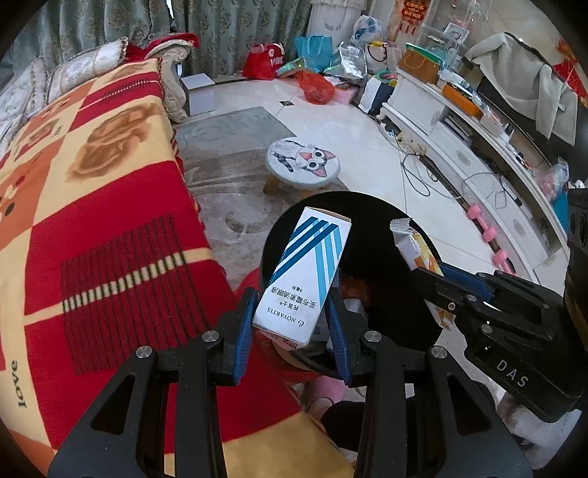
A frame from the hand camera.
Edge to edge, the box at pixel [293, 301] spans 2.7 cm.
Of the two, the box at pixel [293, 301] and the patterned bed blanket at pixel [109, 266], the farther is the patterned bed blanket.
